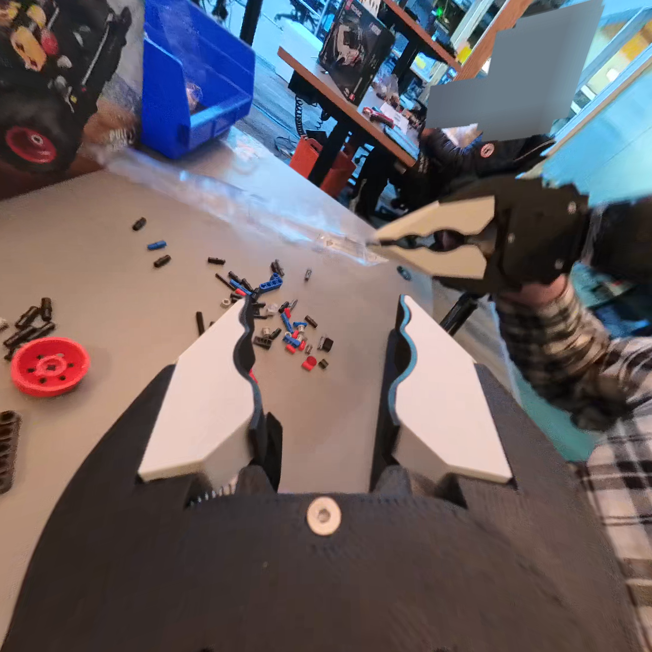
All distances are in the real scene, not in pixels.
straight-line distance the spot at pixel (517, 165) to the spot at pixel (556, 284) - 1614 mm
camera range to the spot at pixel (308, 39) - 2681 mm
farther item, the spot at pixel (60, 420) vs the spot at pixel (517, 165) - The spot at pixel (517, 165)
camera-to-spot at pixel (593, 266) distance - 175 mm
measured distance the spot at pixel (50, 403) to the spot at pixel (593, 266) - 342 mm
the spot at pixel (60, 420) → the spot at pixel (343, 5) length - 1891 mm
